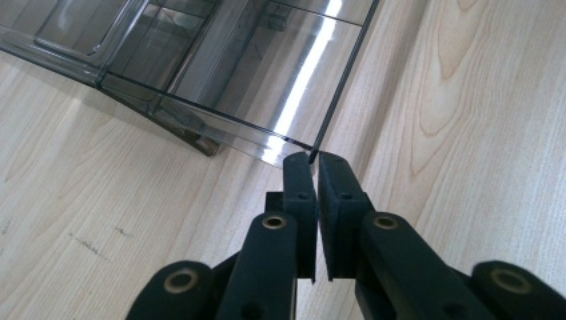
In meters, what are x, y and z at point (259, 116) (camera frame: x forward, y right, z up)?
(0.209, -0.017, 0.031)

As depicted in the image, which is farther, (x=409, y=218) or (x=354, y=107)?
(x=354, y=107)

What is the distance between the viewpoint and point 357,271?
8.0cm

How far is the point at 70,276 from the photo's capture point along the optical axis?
203 millimetres

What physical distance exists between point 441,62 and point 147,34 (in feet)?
0.598

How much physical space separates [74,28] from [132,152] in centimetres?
11.5

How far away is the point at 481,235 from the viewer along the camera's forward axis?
16.7cm

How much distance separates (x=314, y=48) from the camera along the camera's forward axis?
0.709ft

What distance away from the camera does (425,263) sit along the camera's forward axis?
0.058m

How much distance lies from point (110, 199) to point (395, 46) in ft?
0.773

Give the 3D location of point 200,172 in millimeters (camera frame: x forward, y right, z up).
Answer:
(206, -59, -9)

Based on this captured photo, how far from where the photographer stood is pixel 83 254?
0.673 feet

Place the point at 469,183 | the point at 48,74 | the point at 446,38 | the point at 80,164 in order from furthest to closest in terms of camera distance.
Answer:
1. the point at 48,74
2. the point at 80,164
3. the point at 446,38
4. the point at 469,183

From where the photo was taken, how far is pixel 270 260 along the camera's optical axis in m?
0.060

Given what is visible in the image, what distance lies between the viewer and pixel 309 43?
8.58 inches

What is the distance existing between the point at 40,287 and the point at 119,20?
20.2 centimetres

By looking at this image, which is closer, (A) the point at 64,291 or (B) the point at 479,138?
(B) the point at 479,138
